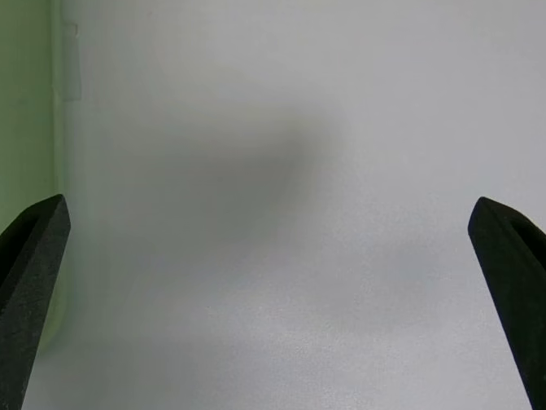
camera depth of the spot at (92, 67):
21.4 cm
distance camera to the spot at (170, 217):
21.7 cm
the spot at (438, 189) distance from lens:
22.9 cm
